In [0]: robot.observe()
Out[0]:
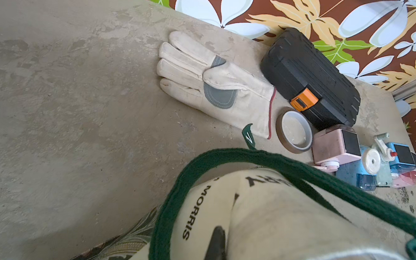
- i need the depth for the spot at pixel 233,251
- 74 millimeters.
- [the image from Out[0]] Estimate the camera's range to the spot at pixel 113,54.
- 360 millimeters.
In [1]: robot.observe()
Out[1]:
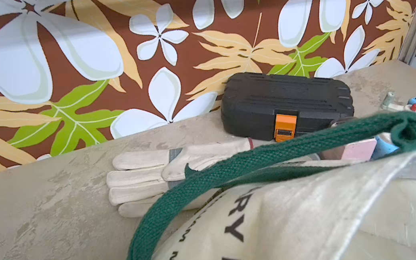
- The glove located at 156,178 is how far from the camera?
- 439 millimeters.
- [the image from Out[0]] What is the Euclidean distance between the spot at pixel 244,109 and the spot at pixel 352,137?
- 221 millimeters.
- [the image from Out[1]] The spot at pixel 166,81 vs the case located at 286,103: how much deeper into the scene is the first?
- 72 millimeters.
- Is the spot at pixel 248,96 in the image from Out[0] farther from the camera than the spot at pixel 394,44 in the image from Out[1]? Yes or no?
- No.
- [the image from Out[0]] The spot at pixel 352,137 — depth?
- 394 millimeters.
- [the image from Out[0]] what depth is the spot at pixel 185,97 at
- 366 millimeters.
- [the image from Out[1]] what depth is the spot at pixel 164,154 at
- 478 millimeters.
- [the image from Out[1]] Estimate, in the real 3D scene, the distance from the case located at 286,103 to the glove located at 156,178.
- 255 millimeters.
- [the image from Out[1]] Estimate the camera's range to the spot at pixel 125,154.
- 482 millimeters.
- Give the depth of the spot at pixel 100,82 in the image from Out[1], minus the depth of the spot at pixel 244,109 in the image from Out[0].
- 98 millimeters.
